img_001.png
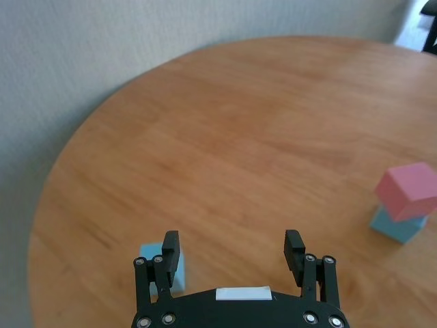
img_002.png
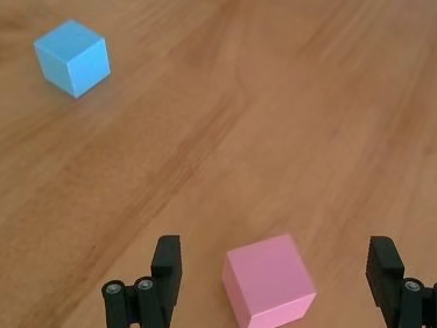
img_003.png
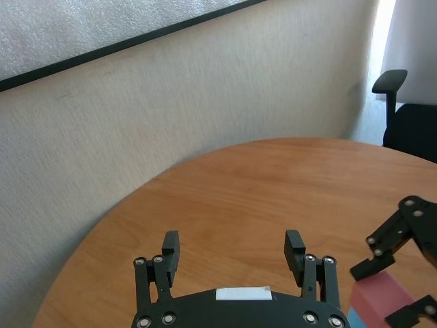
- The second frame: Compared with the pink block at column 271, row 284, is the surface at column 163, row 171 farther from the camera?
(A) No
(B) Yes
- (B) Yes
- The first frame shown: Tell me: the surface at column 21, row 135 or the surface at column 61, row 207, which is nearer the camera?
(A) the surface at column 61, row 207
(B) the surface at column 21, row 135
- (A) the surface at column 61, row 207
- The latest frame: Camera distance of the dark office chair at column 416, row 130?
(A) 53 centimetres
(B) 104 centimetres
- (B) 104 centimetres
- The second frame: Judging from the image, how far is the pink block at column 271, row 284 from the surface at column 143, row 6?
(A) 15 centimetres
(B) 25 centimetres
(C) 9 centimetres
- (B) 25 centimetres
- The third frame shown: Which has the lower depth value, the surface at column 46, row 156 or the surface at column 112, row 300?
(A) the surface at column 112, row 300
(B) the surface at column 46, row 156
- (A) the surface at column 112, row 300
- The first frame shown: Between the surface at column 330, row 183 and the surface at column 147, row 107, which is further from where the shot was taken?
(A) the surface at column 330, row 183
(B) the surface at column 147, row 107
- (B) the surface at column 147, row 107
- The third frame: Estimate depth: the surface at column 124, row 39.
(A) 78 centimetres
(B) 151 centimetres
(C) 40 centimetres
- (C) 40 centimetres
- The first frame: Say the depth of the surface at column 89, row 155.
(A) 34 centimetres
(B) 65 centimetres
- (A) 34 centimetres
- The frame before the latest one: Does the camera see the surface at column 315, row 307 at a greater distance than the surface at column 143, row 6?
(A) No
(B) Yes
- (A) No
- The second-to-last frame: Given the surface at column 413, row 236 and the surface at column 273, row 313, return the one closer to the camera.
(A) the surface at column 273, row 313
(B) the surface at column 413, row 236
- (A) the surface at column 273, row 313
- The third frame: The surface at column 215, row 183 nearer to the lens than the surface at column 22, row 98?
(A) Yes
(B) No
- (B) No
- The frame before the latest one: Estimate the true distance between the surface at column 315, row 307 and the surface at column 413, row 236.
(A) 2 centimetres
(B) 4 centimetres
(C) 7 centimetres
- (C) 7 centimetres
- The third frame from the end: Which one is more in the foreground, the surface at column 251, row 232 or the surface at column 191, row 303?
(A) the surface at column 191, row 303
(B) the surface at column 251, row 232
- (A) the surface at column 191, row 303
